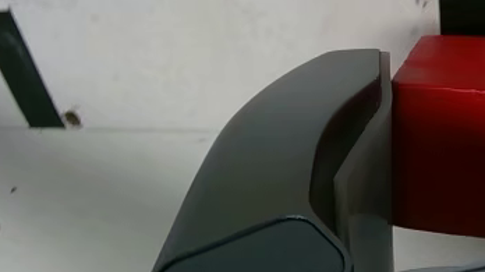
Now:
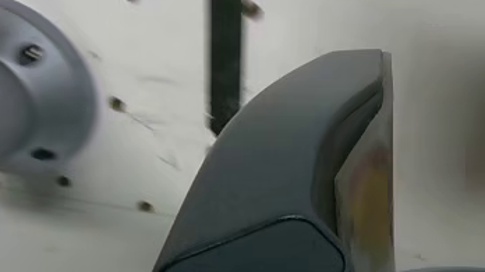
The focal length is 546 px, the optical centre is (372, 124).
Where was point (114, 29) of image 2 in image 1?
out of view
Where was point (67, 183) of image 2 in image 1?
out of view
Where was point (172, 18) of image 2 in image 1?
out of view
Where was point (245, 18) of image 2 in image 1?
out of view
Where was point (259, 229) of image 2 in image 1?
on the gripper
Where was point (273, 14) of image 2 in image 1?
out of view
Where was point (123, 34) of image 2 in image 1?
out of view
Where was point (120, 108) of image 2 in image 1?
out of view
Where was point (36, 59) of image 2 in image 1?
out of view
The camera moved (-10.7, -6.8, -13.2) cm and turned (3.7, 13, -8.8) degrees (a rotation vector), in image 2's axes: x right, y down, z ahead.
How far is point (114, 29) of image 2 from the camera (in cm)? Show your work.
In image 1: out of view, so can't triangulate
Estimated depth ≈ 28.7 cm
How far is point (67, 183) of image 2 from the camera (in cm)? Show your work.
In image 1: out of view, so can't triangulate
Estimated depth ≈ 33.4 cm
